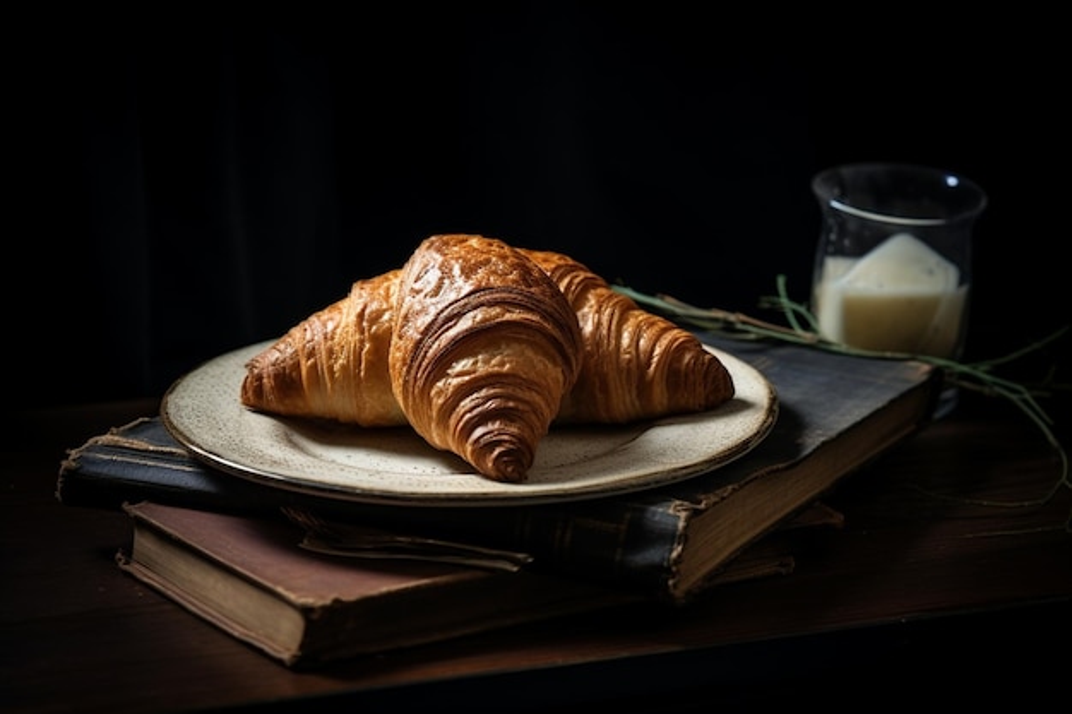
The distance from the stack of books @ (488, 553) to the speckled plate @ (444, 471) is 6.9 cm.
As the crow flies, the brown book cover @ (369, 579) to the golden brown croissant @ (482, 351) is 11.0 cm.
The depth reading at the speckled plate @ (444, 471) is 82.9 cm.
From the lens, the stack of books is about 76.8 cm away.
